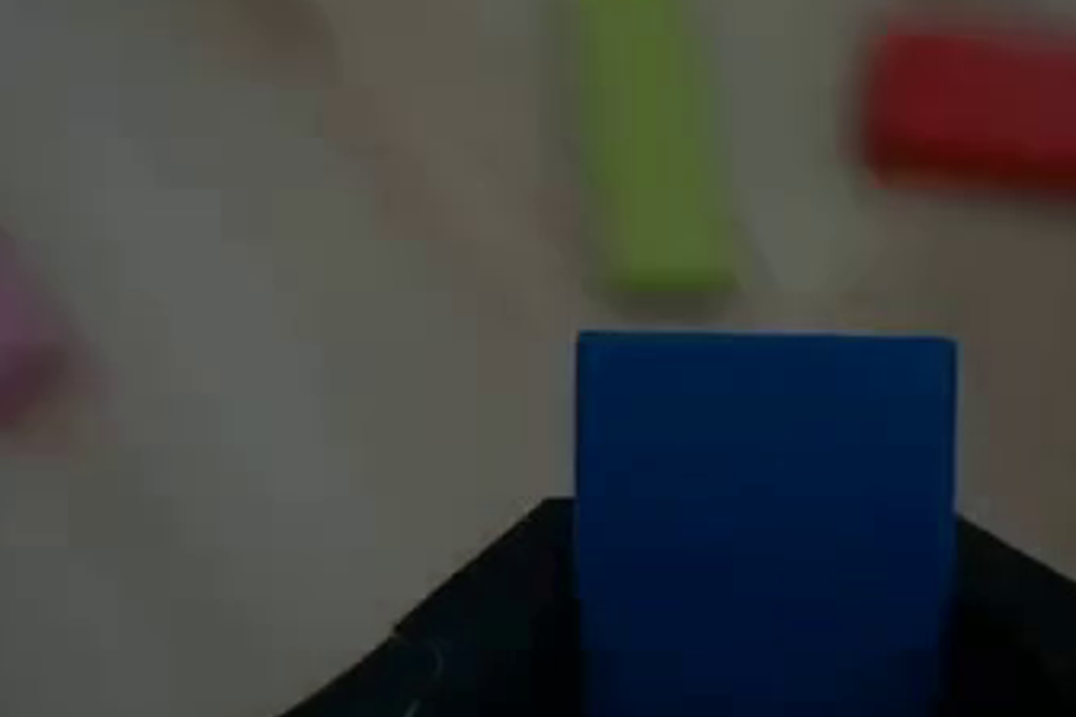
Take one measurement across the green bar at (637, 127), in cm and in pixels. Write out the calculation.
Actual span ≈ 3.1 cm
Endpoints: (578, 138), (717, 114)
Apparent span = √((717 − 578)² + (138 − 114)²) = 141 px
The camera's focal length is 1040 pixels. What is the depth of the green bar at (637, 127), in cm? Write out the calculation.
Depth = focal length × actual span / apparent span = 1040 × 3.1 / 141 = 22.9 cm
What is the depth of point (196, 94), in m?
0.218
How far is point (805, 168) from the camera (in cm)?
22.6
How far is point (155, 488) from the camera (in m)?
0.195
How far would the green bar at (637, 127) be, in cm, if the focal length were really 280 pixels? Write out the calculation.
Depth = focal length × actual span / apparent span = 280 × 3.1 / 141 = 6.2 cm
